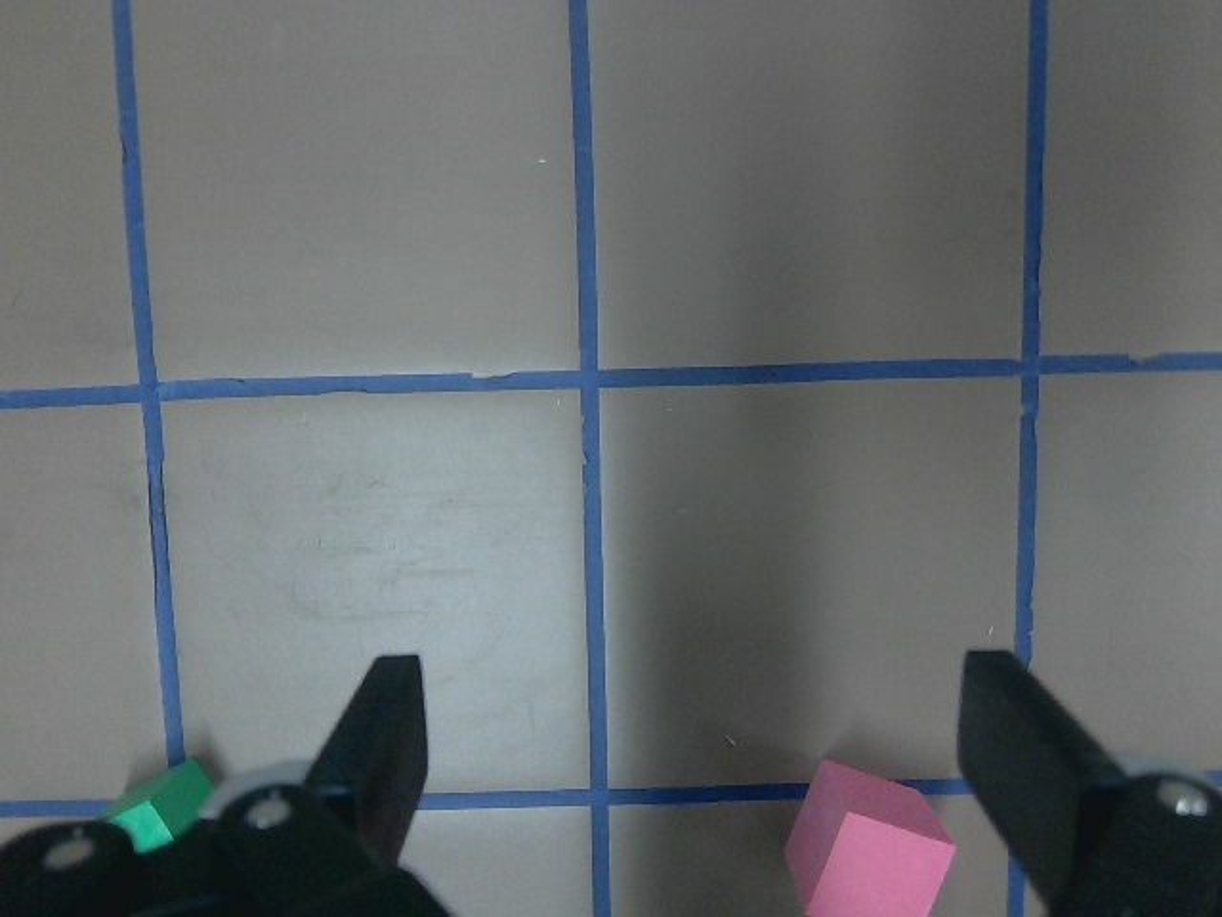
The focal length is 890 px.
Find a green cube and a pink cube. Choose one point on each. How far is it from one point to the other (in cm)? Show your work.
Green cube: pixel (155, 810), depth ≈ 45.1 cm
Pink cube: pixel (867, 851), depth ≈ 44.3 cm
Gap in the image plane ≈ 35.9 cm
Depth gap = 45.1 - 44.3 = 0.8 cm
Straight-line distance = √(gap in the image plane² + depth gap²) = √(35.9² + 0.8²) = 35.9 cm
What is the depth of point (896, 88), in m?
0.465
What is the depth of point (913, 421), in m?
0.483
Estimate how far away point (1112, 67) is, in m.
0.465
